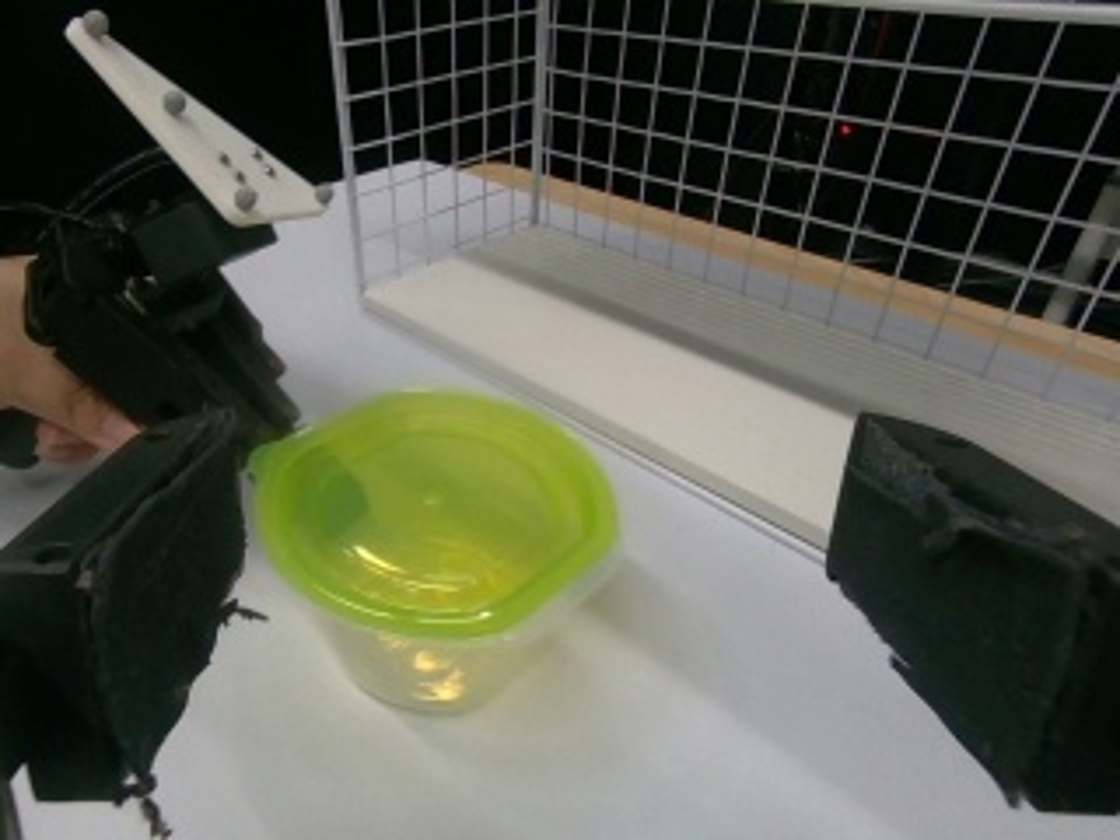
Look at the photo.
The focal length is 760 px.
Not the length, the width: how wide is the lime-green lid? Tell me briefly.
Approximately 4.1 inches.
